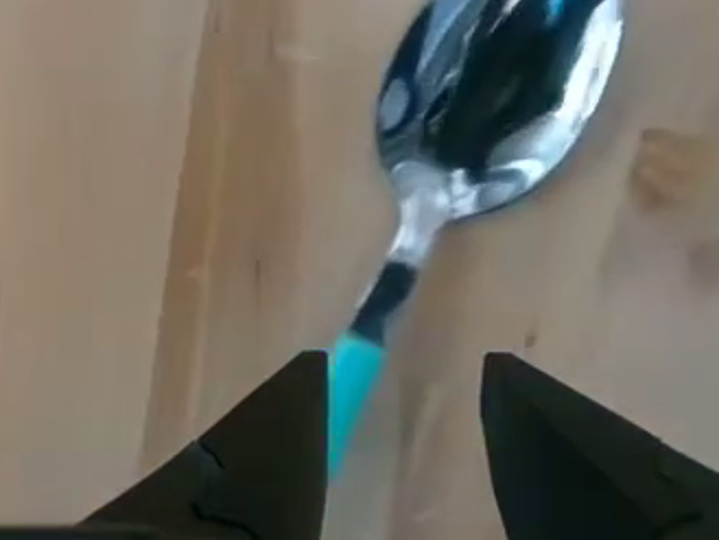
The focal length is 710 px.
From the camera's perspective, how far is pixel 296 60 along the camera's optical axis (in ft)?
0.442

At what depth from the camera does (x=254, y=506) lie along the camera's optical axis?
6.2cm

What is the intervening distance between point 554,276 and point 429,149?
0.040 metres

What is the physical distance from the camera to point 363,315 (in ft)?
0.486

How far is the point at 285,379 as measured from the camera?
9.4cm

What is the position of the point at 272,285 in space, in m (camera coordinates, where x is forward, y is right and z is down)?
(0.146, -0.018, 0.003)

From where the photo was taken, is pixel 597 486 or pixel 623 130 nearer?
pixel 597 486

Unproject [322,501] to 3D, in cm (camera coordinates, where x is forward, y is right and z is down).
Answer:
(9.4, -0.5, 3.1)

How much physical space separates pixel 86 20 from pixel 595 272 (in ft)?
0.371

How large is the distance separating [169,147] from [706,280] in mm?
116

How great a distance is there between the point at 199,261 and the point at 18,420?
0.175 ft

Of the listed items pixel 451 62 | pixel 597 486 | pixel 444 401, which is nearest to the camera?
pixel 597 486

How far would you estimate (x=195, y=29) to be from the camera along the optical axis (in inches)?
5.19

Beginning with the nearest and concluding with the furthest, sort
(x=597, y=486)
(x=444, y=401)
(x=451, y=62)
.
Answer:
(x=597, y=486) < (x=451, y=62) < (x=444, y=401)

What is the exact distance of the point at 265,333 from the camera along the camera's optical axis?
148 mm

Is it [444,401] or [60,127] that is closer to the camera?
[60,127]

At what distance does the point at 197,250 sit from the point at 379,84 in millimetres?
49

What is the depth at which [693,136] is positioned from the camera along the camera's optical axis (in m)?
0.145

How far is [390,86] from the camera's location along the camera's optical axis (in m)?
0.133

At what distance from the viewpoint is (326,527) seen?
16.0 cm

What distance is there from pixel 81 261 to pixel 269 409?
0.076 meters

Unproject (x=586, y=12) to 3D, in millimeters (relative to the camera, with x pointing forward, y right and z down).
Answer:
(126, 40, -46)

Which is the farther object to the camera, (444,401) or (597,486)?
(444,401)
